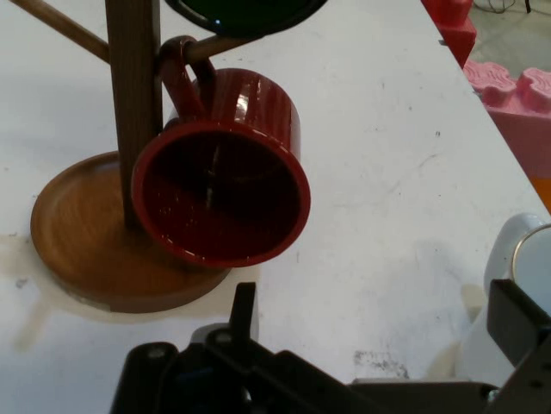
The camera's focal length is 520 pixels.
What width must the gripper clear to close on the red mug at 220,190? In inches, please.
3.2 in
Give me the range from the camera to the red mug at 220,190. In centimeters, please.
37.5 cm
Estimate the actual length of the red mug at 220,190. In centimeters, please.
12.4 cm
